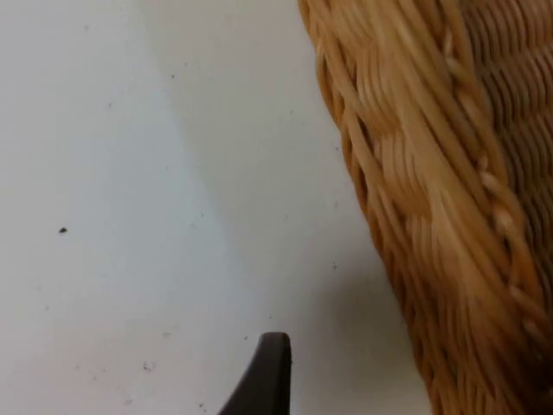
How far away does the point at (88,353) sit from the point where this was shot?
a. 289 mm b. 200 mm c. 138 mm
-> c
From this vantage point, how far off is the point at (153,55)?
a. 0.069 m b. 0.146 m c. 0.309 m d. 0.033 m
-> b
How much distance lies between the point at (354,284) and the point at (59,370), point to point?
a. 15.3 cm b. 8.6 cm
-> b
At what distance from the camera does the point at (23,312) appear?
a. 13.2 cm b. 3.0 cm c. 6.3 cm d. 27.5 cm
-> a
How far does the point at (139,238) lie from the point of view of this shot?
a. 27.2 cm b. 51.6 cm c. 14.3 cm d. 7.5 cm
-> c
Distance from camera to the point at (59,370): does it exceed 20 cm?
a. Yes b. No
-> b
